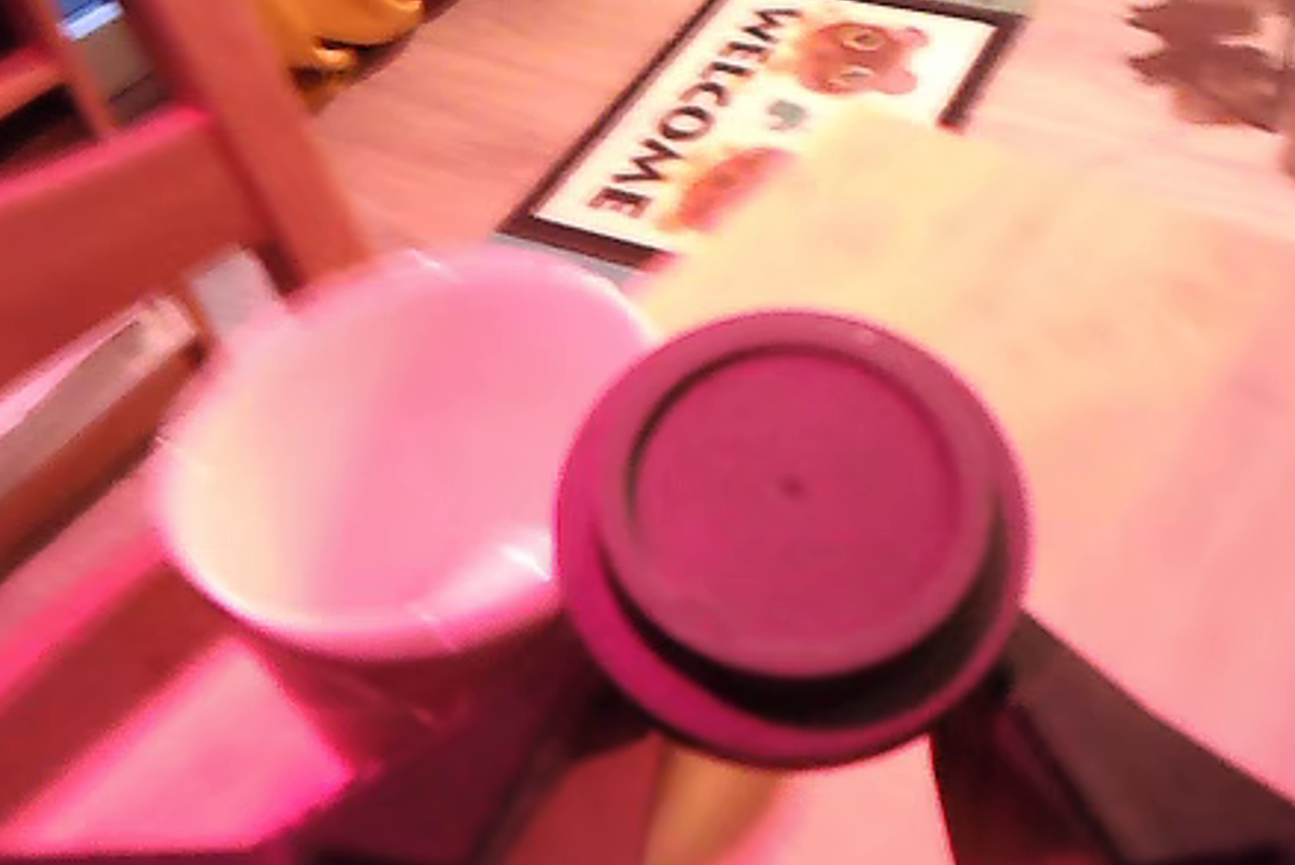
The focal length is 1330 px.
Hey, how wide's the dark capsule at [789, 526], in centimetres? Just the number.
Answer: 3.5
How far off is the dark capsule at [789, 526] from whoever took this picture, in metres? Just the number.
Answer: 0.096
